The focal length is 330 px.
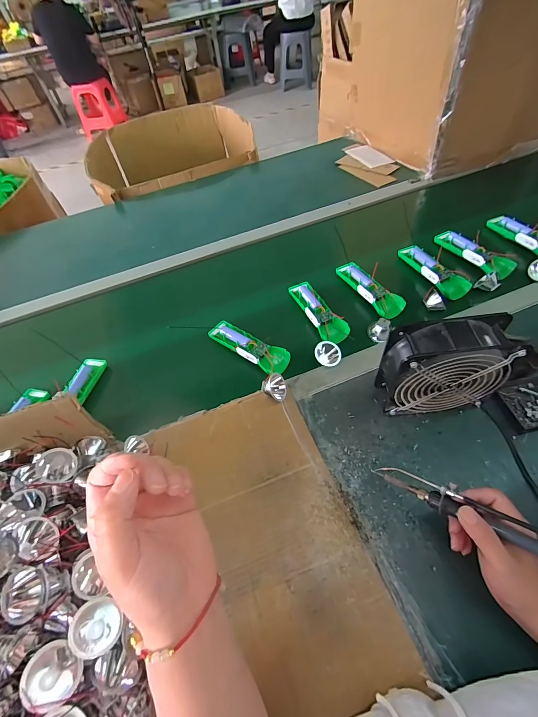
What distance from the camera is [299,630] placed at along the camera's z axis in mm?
334

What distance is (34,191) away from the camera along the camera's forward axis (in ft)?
3.246

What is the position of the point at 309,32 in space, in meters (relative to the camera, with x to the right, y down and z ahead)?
(0.238, -1.913, 1.918)

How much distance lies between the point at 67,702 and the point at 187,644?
151 mm

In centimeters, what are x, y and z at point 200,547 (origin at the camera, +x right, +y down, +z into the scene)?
(-4.8, 13.4, 23.1)

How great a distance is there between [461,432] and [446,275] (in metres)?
0.291

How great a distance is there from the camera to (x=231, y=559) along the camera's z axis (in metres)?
0.379

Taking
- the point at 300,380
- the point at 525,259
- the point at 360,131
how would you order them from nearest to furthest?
the point at 300,380, the point at 525,259, the point at 360,131

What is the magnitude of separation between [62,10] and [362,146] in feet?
7.118

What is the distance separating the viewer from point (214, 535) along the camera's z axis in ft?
1.288

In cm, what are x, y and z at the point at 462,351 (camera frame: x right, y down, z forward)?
(21.2, -0.7, 36.0)

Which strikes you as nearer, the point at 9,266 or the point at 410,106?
the point at 410,106

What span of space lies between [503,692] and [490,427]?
28.1 centimetres

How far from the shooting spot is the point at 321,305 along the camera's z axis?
1.931 feet

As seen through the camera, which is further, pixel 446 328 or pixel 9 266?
pixel 9 266

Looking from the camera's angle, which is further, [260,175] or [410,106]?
[260,175]

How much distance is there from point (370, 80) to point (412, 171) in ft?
0.771

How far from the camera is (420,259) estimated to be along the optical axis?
0.618m

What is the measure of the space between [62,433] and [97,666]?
248 millimetres

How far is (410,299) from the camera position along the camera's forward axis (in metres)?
0.672

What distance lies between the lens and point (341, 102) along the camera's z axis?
125.4 cm

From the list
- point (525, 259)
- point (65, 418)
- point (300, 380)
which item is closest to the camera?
point (65, 418)

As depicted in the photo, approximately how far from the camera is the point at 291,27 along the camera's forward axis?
1889mm
